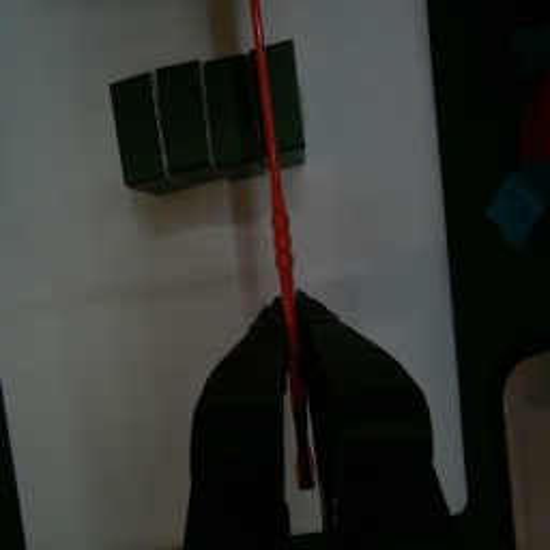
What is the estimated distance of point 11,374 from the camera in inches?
7.97

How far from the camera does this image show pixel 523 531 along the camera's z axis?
19.0 cm

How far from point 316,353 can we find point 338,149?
0.370 feet

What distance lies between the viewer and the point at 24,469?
207mm

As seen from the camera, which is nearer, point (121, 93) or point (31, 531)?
point (121, 93)

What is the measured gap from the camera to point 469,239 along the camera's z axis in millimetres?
181

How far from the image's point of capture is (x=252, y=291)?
0.190 meters

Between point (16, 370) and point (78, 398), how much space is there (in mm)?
41

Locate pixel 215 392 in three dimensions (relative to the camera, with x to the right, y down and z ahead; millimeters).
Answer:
(-15, 21, 80)

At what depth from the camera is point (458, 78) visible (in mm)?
175

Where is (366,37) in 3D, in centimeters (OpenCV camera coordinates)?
(4.7, -9.4, 17.6)

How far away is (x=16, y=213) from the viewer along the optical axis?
0.638ft

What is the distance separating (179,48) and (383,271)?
145 millimetres

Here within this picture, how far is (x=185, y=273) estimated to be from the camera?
192 mm

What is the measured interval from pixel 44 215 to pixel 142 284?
0.066 meters

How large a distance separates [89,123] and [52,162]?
0.091 feet

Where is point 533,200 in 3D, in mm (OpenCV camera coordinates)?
(137, -30, 177)

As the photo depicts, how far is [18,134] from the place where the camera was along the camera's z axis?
0.191 m

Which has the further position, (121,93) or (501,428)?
(501,428)

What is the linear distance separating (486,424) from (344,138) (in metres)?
0.144
